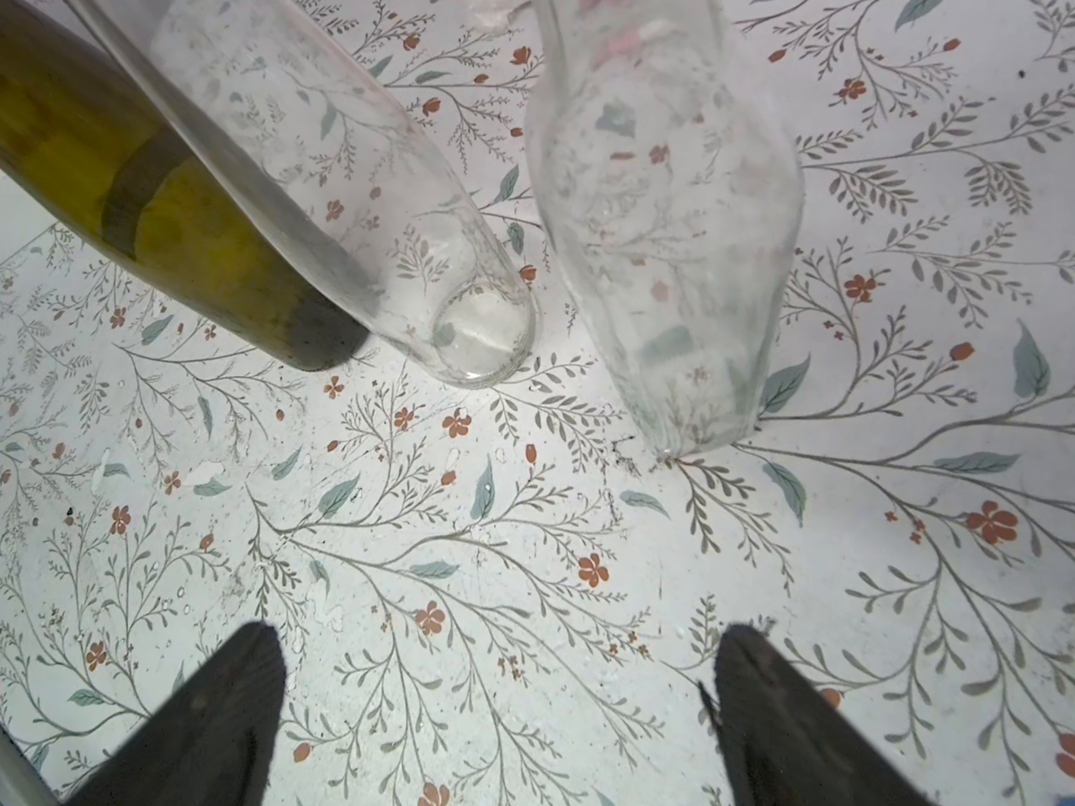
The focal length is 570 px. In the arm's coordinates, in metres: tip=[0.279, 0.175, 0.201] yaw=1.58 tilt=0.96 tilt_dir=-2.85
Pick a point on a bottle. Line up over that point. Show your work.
Bottle: at (13, 81)
Where the gripper would land: (653, 642)
Error right in the picture ≈ -0.176 m
Error up in the picture ≈ 0.167 m
Picture right, in the arm's axes = (cos(yaw), sin(yaw)) = (cos(1.58), sin(1.58)) = (-0.009, 1.000)
Picture up, in the arm's axes = (-sin(yaw), cos(yaw)) = (-1.000, -0.009)
Move = error right · picture right + error up · picture up = -0.176 · (-0.009, 1.000) + 0.167 · (-1.000, -0.009) = (-0.165, -0.178) m
New position = tip + move = (0.279, 0.175) + (-0.165, -0.178) = (0.114, -0.003) m
Distance to move = √((-0.165)² + (-0.178)²) = 0.243 m
Lined up already (within 0.02 m)? 0.243 ≥ 0.02, so no
